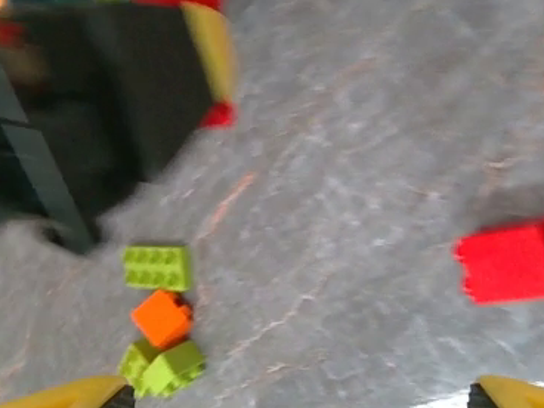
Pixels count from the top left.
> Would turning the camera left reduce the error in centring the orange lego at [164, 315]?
yes
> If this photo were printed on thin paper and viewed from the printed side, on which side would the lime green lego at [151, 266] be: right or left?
left
